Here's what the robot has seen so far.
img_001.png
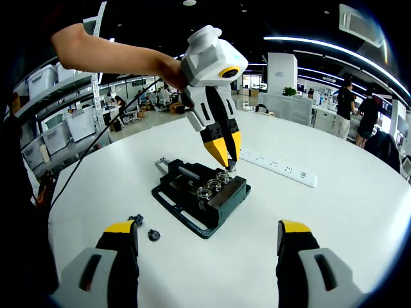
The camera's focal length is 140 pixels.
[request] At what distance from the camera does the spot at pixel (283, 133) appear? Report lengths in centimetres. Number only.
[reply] 53.8
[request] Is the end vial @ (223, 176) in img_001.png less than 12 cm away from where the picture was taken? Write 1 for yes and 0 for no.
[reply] 0
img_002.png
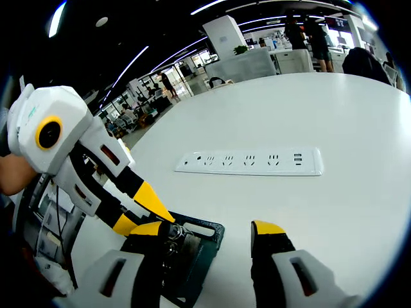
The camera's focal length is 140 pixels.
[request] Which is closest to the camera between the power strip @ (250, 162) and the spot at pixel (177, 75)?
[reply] power strip @ (250, 162)
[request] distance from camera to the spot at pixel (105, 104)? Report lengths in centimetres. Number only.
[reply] 413.4
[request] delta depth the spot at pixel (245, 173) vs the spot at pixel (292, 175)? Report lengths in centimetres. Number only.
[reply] 4.4
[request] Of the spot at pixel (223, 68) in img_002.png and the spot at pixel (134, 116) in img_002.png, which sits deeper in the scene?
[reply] spot at pixel (134, 116) in img_002.png
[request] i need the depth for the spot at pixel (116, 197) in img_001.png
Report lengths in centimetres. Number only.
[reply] 24.0
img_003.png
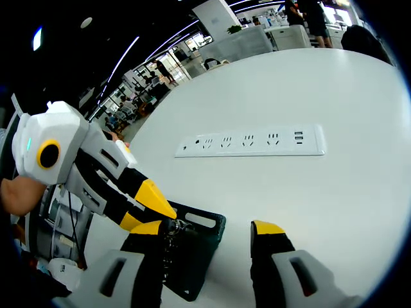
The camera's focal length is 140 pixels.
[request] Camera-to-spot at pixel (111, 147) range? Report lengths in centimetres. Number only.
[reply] 10.8
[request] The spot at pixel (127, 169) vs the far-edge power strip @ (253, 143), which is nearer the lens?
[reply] spot at pixel (127, 169)
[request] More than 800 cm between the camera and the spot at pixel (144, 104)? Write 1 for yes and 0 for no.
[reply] 0
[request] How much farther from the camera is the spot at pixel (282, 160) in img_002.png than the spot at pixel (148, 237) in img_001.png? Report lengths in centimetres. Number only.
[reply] 3.0
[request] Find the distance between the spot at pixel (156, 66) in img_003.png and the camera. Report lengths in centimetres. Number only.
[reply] 404.7
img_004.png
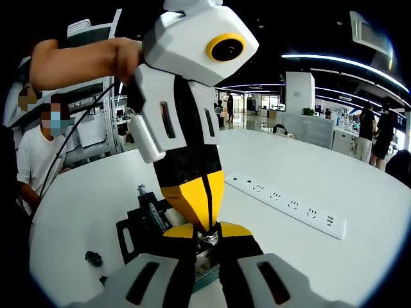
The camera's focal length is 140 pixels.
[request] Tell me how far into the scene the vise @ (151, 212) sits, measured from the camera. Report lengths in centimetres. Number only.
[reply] 16.5
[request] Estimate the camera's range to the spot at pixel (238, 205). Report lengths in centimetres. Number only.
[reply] 22.6
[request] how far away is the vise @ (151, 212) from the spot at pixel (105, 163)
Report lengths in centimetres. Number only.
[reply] 40.5
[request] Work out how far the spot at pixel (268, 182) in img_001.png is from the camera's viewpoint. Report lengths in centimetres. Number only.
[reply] 27.0
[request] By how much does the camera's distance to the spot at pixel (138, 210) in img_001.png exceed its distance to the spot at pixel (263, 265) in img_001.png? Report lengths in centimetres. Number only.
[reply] 9.2
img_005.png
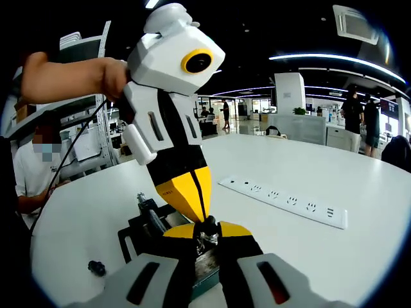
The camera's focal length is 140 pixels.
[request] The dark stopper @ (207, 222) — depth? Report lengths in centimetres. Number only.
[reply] 11.1
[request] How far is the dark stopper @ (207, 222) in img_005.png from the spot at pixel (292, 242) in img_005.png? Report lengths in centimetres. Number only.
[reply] 13.1
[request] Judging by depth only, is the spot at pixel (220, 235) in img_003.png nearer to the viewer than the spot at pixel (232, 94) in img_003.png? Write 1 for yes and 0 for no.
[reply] 1
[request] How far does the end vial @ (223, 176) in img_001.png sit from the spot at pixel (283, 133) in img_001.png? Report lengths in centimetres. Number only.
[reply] 47.6
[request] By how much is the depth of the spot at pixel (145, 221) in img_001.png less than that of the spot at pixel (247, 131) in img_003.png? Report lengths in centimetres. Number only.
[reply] 3.9
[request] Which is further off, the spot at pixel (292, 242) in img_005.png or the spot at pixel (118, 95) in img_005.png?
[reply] spot at pixel (292, 242) in img_005.png
